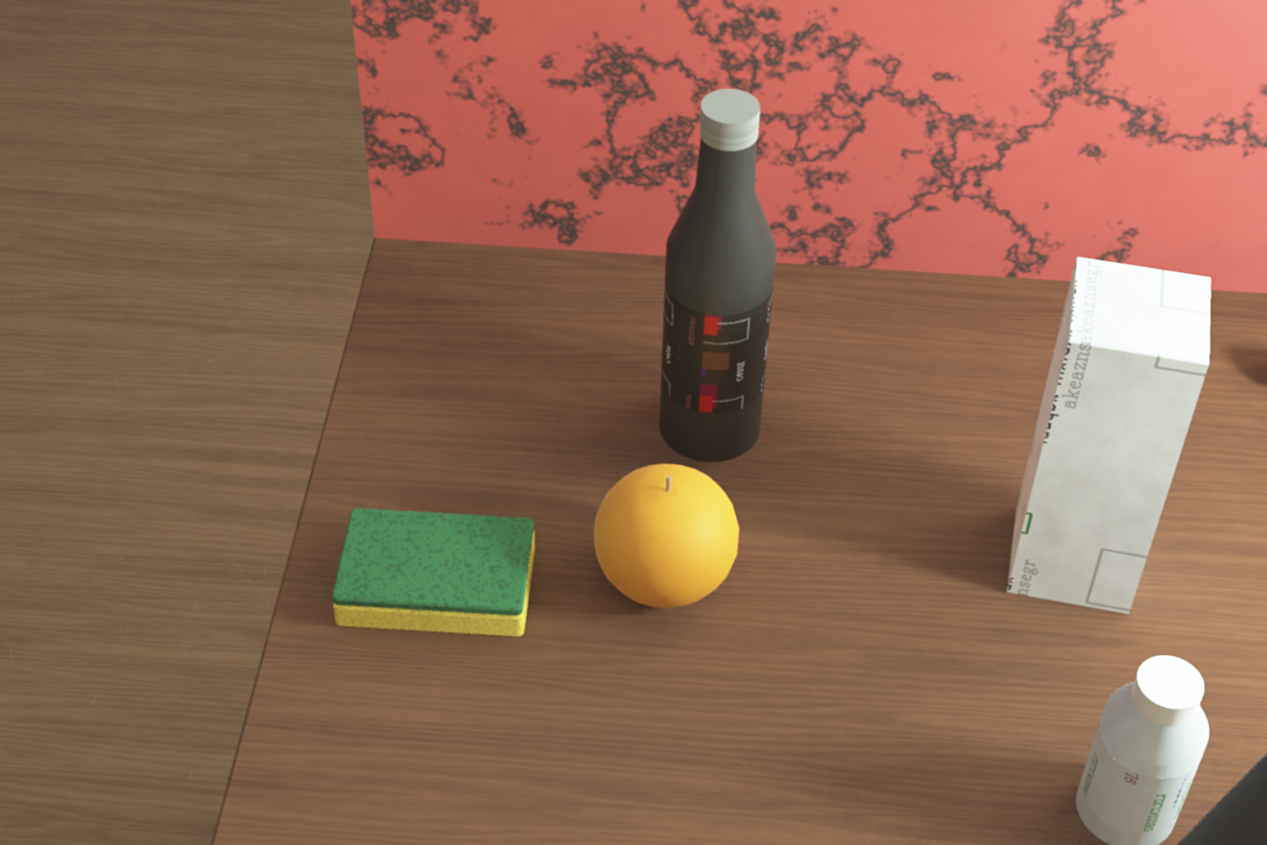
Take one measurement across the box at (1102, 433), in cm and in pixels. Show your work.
Actual size: about 7.1 cm
Opposite edges: (1038, 418), (1180, 452)
Size in the image = sqrt((1180 - 1038)^2 + (452 - 418)^2) = 146 px
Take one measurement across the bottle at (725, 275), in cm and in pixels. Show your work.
Actual size: about 5.8 cm
Opposite edges: (666, 273), (773, 278)
Size in the image = sqrt((773 - 666)^2 + (278 - 273)^2) = 107 px
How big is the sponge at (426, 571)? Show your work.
Actual size: about 10.3 cm
Opposite edges: (338, 566), (530, 577)
Size in the image = sqrt((530 - 338)^2 + (577 - 566)^2) = 192 px
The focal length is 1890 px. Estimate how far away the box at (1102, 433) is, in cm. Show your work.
Distance = focal length * actual size / size in the image = 1890 * 7.1 / 146 = 91.9 cm
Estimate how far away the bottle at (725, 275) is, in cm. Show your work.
Distance = focal length * actual size / size in the image = 1890 * 5.8 / 107 = 102.4 cm
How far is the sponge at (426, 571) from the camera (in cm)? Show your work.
Distance = focal length * actual size / size in the image = 1890 * 10.3 / 192 = 101.4 cm
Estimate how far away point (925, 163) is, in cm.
122.6
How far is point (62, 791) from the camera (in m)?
1.793
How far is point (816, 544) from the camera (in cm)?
106.2
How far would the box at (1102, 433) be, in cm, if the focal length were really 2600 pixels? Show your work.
Distance = focal length * actual size / size in the image = 2600 * 7.1 / 146 = 126.4 cm
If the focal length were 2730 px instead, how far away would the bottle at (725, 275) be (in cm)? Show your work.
Distance = focal length * actual size / size in the image = 2730 * 5.8 / 107 = 148.0 cm
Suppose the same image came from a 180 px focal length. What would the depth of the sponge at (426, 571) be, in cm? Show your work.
Distance = focal length * actual size / size in the image = 180 * 10.3 / 192 = 9.7 cm
